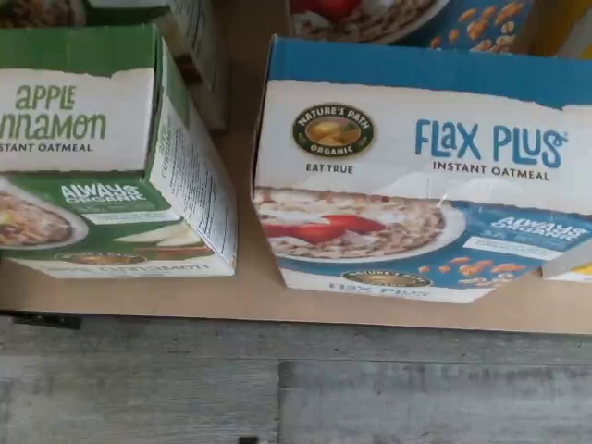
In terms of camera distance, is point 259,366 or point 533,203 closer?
point 533,203

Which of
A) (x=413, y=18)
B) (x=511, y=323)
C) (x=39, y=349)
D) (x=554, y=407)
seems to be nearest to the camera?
(x=413, y=18)

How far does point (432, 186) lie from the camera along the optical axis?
19.3 cm

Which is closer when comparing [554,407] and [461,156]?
[461,156]

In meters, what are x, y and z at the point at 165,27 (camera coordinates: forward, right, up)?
(0.290, -0.072, 0.106)

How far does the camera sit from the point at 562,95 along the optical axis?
0.658 ft

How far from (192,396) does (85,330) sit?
10.7 cm

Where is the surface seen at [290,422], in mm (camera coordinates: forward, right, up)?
(446, -10, -151)

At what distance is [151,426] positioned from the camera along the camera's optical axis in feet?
1.483

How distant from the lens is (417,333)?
17.94 inches

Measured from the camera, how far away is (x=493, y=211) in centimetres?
19.5

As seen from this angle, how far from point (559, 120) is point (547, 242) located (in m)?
0.047

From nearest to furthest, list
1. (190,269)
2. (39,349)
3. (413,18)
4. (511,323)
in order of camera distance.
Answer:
(413,18) < (190,269) < (511,323) < (39,349)

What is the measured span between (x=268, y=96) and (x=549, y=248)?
4.90 inches

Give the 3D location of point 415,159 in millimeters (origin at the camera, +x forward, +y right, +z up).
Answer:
(195, 39, 25)

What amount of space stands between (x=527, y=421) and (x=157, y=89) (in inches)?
14.98

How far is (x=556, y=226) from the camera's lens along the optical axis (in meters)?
0.197

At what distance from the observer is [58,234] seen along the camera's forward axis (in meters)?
0.263

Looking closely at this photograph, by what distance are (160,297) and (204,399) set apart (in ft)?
0.358

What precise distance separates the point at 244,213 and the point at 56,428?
24.0 centimetres

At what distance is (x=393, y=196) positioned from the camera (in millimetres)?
195

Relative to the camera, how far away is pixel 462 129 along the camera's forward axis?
0.197 meters

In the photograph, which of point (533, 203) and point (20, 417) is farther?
point (20, 417)
